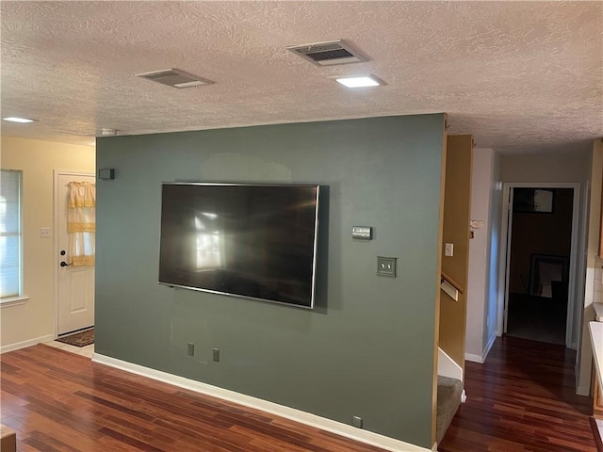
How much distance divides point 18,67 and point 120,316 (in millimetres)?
3070

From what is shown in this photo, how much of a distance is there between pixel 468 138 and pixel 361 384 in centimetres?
228

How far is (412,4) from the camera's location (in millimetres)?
1369

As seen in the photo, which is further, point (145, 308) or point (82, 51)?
point (145, 308)

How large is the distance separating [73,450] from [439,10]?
352 cm

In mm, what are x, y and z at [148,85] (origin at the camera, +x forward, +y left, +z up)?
(2504, 837, 770)

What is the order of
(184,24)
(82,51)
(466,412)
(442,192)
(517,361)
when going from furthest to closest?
(517,361) > (466,412) > (442,192) > (82,51) > (184,24)

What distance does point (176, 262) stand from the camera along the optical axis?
4.18 meters

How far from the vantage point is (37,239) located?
17.7 feet

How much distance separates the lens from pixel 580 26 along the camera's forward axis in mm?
1496

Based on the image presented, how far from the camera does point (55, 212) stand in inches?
219

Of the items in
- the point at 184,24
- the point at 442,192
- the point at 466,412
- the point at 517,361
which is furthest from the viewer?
the point at 517,361

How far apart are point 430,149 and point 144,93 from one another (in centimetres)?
186

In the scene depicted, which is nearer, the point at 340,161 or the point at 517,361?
the point at 340,161

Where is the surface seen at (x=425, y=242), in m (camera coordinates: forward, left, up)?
(3.14, -0.85, -0.11)

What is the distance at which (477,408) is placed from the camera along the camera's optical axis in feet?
13.1

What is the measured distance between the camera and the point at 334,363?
138 inches

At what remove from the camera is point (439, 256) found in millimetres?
3123

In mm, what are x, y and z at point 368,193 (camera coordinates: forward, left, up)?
(3336, -491, 237)

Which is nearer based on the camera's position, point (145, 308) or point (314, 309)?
point (314, 309)

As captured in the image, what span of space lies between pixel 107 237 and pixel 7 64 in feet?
9.35

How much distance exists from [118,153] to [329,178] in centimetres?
242

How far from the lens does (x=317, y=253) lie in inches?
139
